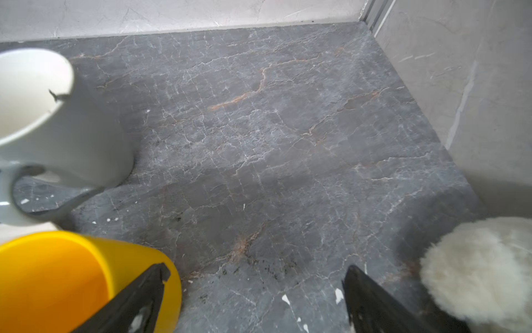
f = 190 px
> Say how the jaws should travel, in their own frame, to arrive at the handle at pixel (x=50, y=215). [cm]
left: 20 cm, down: 3 cm, forward: 8 cm
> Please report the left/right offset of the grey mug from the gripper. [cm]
left: 13 cm
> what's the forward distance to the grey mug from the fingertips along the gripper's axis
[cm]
6 cm
